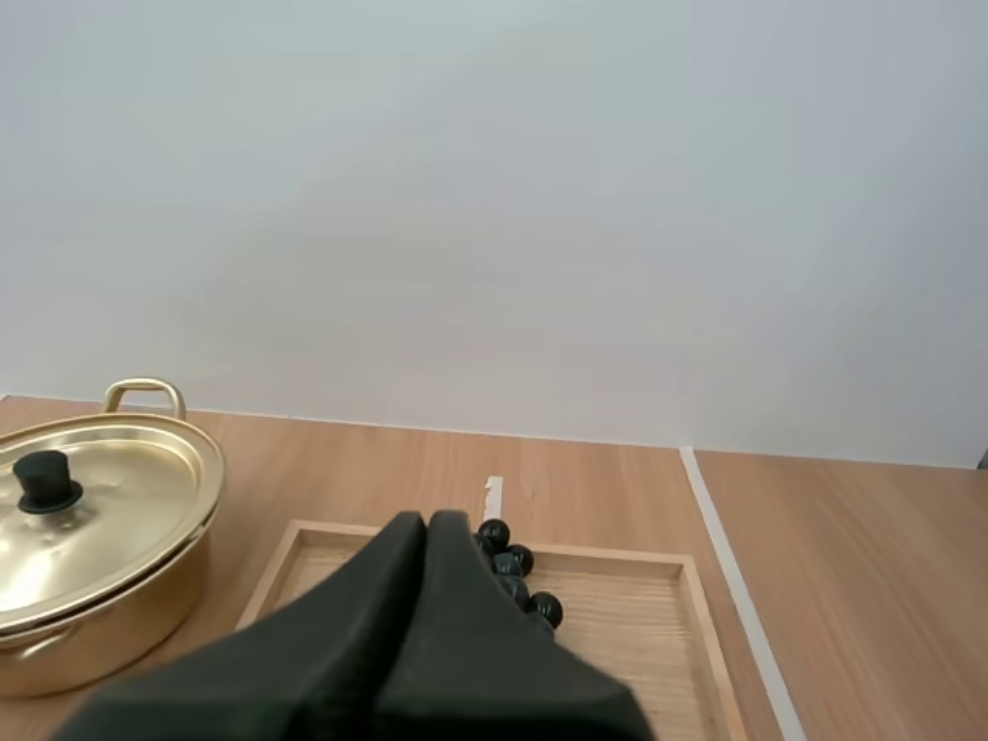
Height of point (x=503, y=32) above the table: 30.9 centimetres
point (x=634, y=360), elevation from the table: 8.1 centimetres
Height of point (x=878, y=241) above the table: 19.4 centimetres
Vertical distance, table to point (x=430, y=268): 14.9 centimetres
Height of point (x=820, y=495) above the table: 0.0 centimetres
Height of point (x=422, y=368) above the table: 5.9 centimetres
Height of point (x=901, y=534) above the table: 0.0 centimetres
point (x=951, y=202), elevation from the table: 22.4 centimetres
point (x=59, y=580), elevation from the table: 7.3 centimetres
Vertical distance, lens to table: 30.6 centimetres
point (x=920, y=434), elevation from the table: 3.2 centimetres
